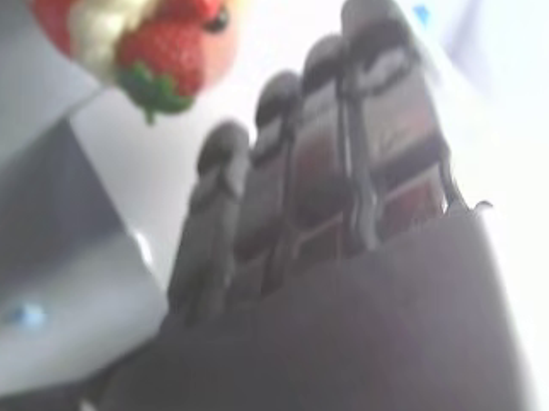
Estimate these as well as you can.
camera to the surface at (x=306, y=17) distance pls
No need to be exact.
0.24 m or so.
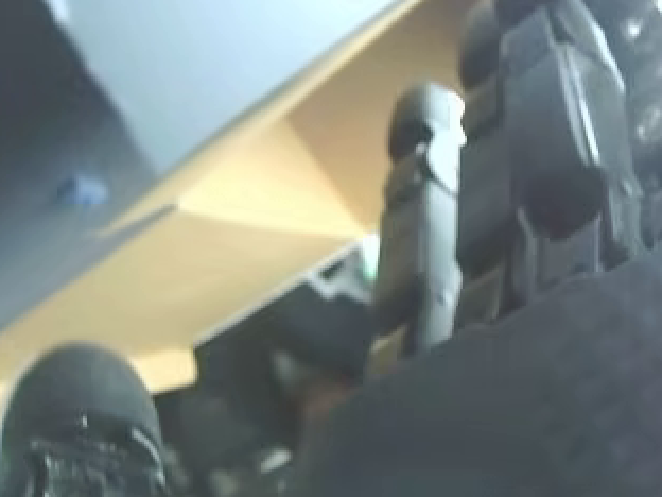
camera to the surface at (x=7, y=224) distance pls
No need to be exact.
0.53 m or so.
